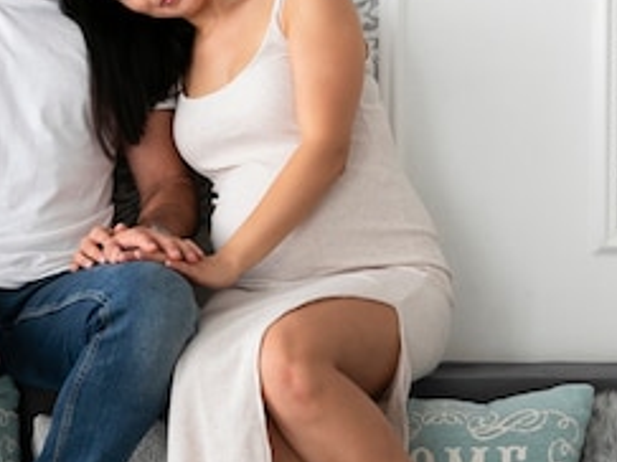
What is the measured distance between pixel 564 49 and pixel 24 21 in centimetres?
94

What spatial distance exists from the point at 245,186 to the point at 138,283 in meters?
0.31

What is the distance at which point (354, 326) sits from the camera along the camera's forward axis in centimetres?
213

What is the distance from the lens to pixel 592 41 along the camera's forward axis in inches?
101

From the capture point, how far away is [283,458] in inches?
81.8

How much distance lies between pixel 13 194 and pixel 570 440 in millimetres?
944

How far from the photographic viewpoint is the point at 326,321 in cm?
210

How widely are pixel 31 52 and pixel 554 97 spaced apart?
36.1 inches

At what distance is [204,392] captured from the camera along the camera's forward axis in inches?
81.3

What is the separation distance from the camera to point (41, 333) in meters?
2.17

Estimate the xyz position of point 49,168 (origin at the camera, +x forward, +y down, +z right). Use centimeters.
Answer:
(229, -10, -41)

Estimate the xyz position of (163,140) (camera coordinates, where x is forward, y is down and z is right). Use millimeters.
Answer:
(2395, -150, -241)

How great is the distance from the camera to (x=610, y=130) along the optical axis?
2.56m

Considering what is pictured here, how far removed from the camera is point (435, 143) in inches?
101

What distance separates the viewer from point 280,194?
2.22 metres

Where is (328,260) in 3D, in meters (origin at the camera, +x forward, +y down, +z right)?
(2.29, 0.05, 0.03)

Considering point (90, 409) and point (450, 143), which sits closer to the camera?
point (90, 409)

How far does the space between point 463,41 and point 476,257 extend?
0.38 metres

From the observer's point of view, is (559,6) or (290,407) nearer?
(290,407)

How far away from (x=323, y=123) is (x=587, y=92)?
588mm

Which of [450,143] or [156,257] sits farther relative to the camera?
[450,143]
